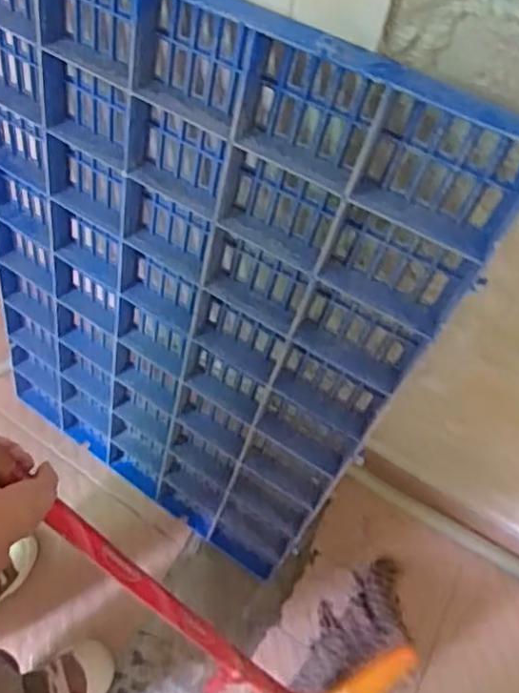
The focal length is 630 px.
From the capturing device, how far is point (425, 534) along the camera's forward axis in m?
1.292

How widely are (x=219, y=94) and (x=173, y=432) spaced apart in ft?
2.004

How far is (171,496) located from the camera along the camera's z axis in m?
1.262

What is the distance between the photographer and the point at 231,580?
1253mm

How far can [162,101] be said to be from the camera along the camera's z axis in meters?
0.565

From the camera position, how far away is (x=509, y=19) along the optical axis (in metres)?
0.427

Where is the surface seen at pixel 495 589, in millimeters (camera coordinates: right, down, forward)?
(408, 405, 1275)

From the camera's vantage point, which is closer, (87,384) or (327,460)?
(327,460)

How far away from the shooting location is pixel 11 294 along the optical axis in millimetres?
1029

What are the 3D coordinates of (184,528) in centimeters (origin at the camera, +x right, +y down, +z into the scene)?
(-14.4, 31.6, 125.3)

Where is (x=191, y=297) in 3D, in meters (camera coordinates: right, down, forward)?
(-0.089, -0.067, 0.819)

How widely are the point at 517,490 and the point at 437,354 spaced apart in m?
0.358

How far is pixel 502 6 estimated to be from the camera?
16.48 inches

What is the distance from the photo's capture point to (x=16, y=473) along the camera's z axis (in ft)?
1.966

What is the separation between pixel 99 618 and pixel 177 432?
14.73 inches

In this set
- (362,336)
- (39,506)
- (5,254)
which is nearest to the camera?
(39,506)

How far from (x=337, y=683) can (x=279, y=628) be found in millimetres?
180

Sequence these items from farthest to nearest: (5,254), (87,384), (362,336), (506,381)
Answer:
(87,384), (5,254), (506,381), (362,336)

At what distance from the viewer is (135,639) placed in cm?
120.7

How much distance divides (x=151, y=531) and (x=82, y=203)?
712 mm

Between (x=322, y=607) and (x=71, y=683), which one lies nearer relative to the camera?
(x=71, y=683)

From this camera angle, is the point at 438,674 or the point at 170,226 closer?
the point at 170,226

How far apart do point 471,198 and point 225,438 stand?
0.567 m
